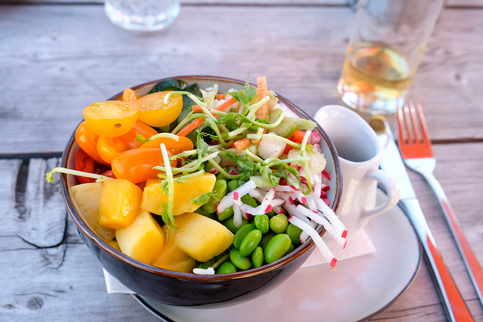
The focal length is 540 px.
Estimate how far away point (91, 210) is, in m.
0.291
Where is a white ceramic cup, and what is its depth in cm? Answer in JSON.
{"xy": [357, 166], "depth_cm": 33.2}
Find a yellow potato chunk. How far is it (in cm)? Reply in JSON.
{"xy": [179, 194], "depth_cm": 28.1}
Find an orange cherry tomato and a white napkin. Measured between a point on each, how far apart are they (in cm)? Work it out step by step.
Orange cherry tomato: at (138, 164), depth ≈ 28.8 cm
White napkin: at (315, 258), depth ≈ 33.8 cm
Offset across the image ≈ 11.6 cm
Depth offset = 33.8 - 28.8 = 5.0 cm
Distance = √(offset across the image² + depth offset²) = √(11.6² + 5.0²) = 12.6 cm
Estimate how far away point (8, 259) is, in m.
0.337
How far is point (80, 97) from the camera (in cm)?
46.1
